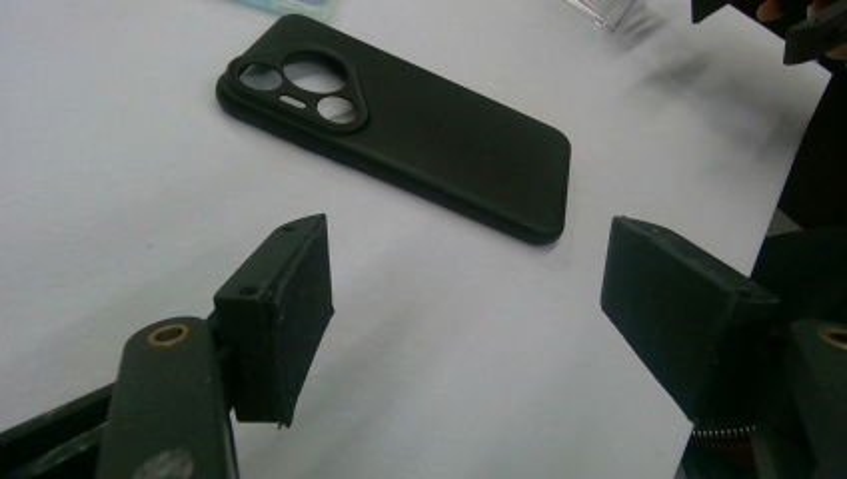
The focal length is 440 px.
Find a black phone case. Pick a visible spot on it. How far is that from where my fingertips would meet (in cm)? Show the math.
Where the fingertips would meet: at (462, 247), depth ≈ 11.2 cm
Black phone case: at (434, 138), depth ≈ 20.2 cm
Forward = object depth − fingertip depth = 20.2 − 11.2 = 9.0 cm
Right of the fingertips ≈ -0.5 cm
Down from the fingertips ≈ -4.9 cm
Total distance = √(forward² + right² + down²) = √(9.0² + (-0.5)² + (-4.9)²) = 10.3 cm
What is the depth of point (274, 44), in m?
0.204
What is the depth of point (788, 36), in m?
0.234
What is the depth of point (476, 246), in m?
0.189
